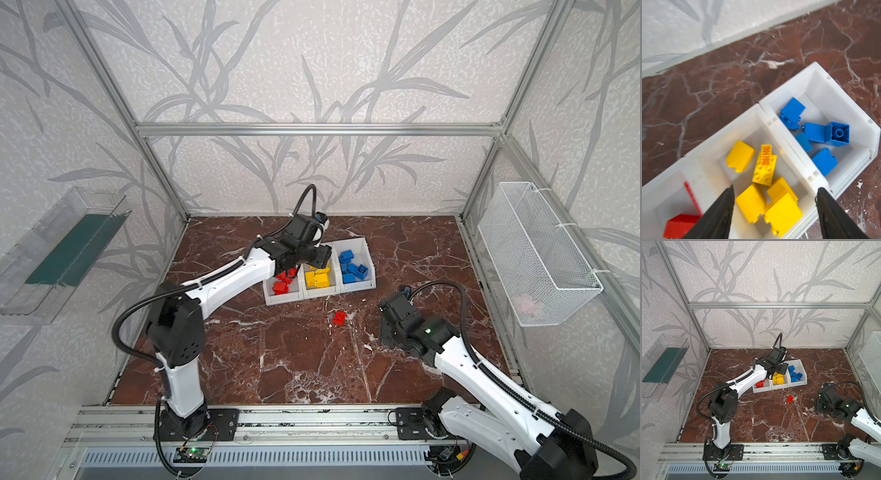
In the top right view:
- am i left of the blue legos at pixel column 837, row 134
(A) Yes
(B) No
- (A) Yes
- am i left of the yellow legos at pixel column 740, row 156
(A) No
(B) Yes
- (A) No
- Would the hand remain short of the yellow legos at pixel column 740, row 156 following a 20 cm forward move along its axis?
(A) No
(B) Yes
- (A) No
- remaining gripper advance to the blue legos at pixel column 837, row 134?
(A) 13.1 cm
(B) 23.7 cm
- (A) 13.1 cm
